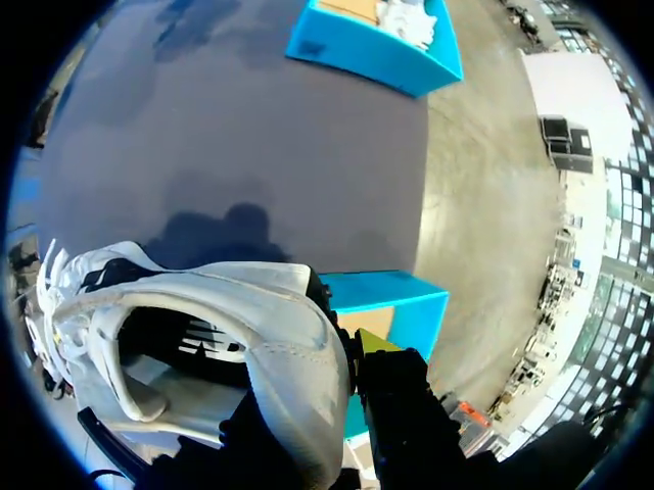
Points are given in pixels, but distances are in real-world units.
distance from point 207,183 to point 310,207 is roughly 176 mm
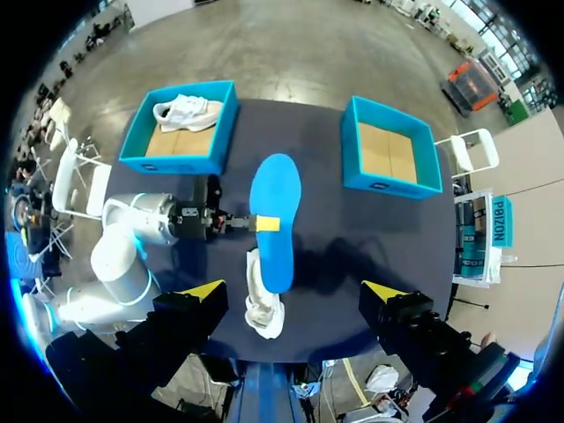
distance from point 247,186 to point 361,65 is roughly 2467 mm
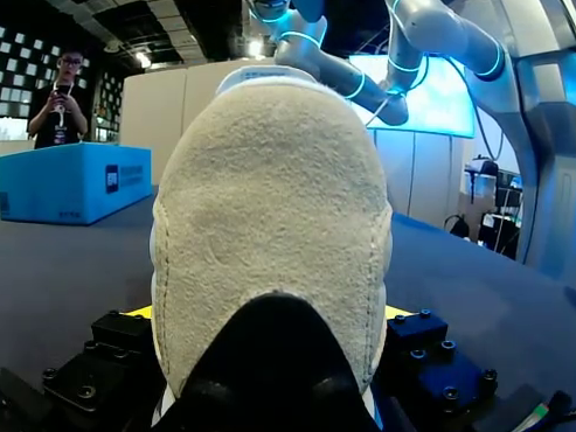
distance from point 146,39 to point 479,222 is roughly 6671 mm
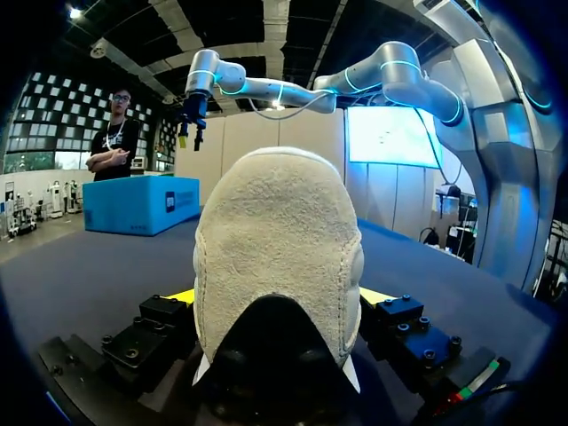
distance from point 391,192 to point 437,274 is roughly 2355 mm
